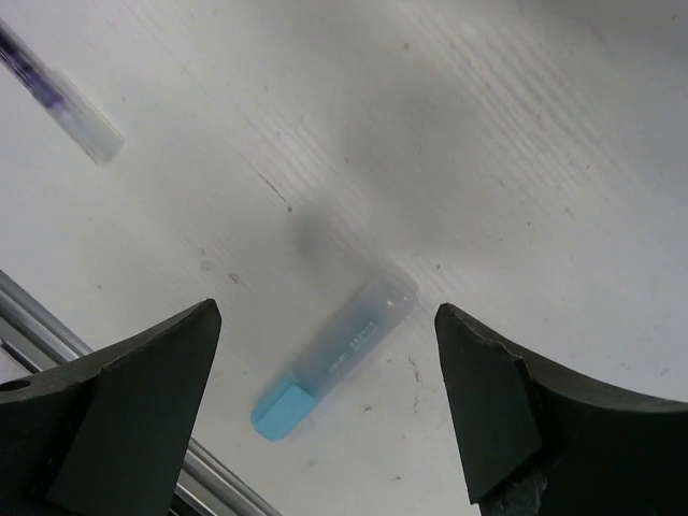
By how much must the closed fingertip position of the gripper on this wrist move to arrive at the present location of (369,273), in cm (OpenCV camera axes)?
(1.8, -1.2, 4.9)

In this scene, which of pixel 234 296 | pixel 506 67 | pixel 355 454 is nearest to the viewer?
pixel 506 67

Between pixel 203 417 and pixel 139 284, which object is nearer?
pixel 139 284

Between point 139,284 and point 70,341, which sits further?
point 70,341

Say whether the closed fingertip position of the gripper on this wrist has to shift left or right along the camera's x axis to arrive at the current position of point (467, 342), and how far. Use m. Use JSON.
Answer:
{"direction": "right", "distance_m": 0.039}

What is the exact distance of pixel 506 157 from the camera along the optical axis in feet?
0.554

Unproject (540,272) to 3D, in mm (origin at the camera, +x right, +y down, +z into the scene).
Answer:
(86, 3, 184)

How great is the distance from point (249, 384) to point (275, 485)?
7.7 cm

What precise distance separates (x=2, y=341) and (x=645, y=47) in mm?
359

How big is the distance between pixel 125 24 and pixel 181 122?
0.044 m

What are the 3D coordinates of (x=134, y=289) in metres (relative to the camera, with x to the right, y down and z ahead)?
(-0.113, 0.014, 0.226)

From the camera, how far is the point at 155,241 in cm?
21.2

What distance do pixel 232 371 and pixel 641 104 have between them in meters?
0.224

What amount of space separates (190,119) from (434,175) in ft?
0.360

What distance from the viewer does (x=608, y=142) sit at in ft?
0.526

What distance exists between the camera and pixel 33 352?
25.8 centimetres

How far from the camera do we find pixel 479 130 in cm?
16.7

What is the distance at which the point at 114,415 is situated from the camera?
0.083 metres

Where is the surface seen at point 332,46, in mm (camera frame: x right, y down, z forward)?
(-5, -86, 165)

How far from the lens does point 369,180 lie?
182 millimetres

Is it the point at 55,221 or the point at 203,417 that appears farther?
the point at 203,417

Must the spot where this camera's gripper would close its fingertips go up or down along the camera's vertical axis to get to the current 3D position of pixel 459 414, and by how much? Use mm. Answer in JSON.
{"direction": "down", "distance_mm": 27}

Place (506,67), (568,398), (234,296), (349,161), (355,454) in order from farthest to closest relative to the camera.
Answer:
(355,454)
(234,296)
(349,161)
(506,67)
(568,398)

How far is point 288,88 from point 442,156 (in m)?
0.069

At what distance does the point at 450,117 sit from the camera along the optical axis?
167 mm

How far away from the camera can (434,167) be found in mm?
175

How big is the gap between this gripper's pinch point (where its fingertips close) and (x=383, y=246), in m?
0.055
